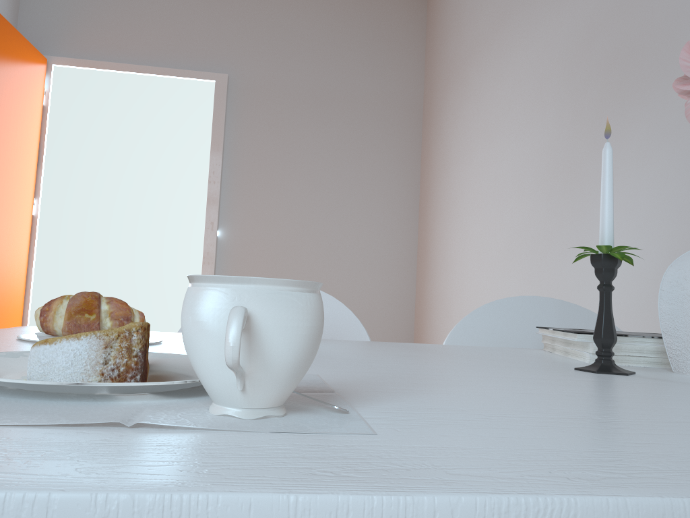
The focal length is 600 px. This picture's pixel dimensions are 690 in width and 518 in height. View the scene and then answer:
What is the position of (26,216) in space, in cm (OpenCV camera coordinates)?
(-150, -18, 299)

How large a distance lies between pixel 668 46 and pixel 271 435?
1522 millimetres

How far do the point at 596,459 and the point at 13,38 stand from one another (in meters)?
3.13

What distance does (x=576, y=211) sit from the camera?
5.77 feet

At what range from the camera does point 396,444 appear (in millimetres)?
262

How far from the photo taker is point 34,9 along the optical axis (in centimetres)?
319

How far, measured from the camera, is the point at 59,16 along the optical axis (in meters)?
3.20

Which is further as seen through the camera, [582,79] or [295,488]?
[582,79]

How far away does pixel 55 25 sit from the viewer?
3.20 metres

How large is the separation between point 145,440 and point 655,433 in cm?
26

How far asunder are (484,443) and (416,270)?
3.12 metres

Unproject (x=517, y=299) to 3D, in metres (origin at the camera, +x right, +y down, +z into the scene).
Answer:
(0.39, 0.09, 1.21)

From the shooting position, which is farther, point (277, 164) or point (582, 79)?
point (277, 164)

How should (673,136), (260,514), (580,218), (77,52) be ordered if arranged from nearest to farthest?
(260,514) < (673,136) < (580,218) < (77,52)

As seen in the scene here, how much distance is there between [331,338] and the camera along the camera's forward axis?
113 cm

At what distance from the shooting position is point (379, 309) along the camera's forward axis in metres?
3.32

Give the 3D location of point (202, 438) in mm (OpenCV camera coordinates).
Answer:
(-53, 79, 254)

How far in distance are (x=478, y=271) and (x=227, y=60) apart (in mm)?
1845

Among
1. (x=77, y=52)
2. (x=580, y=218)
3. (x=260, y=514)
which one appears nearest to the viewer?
(x=260, y=514)

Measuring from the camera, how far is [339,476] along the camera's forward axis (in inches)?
8.2

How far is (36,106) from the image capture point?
3029mm

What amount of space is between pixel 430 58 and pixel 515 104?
126 centimetres

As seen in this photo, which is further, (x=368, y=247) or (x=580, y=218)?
(x=368, y=247)
